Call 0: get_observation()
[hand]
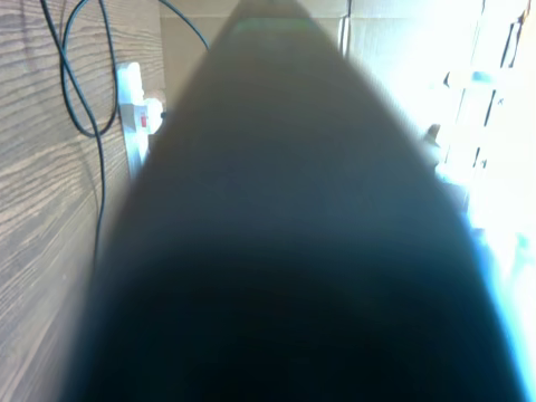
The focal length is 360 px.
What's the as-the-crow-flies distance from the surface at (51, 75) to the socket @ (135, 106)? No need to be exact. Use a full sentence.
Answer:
The distance from the surface at (51, 75) to the socket @ (135, 106) is 8 inches.
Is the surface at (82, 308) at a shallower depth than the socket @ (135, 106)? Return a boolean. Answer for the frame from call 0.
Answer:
true
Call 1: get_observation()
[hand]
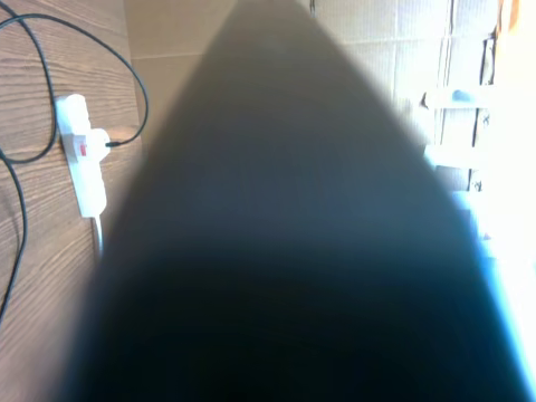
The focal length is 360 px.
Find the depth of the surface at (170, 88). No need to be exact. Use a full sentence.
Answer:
The estimated depth of the surface at (170, 88) from the camera is 35 inches.
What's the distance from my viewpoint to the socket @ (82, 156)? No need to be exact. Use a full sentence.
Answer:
From the viewpoint of this photo, the socket @ (82, 156) is 22 inches away.
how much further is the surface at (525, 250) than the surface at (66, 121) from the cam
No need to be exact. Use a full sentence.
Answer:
The depth of the surface at (525, 250) exceeds that of the surface at (66, 121) by 18 inches.
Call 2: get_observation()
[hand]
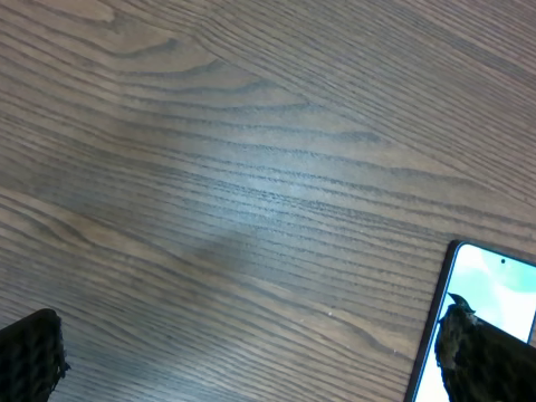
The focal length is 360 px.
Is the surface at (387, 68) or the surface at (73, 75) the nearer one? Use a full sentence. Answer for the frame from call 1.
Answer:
Out of the surface at (387, 68) and the surface at (73, 75), closest to the camera is the surface at (73, 75).
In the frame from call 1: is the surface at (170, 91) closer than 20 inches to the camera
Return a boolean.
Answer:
false
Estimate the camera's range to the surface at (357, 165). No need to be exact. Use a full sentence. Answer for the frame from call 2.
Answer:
The range from the camera to the surface at (357, 165) is 10 inches.
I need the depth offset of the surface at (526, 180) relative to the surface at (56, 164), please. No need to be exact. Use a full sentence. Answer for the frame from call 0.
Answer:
Measured from the camera, the surface at (526, 180) sits behind the surface at (56, 164) by 28 inches.
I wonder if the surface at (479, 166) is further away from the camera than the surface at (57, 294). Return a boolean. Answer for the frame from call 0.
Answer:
true
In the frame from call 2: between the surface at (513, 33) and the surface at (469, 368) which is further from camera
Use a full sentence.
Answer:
Measured from the camera, the farther of the surface at (513, 33) and the surface at (469, 368) is the surface at (513, 33).
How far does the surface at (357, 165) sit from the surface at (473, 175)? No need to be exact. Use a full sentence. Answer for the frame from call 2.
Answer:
The segment joining the surface at (473, 175) and the surface at (357, 165) has a length of 4 inches.
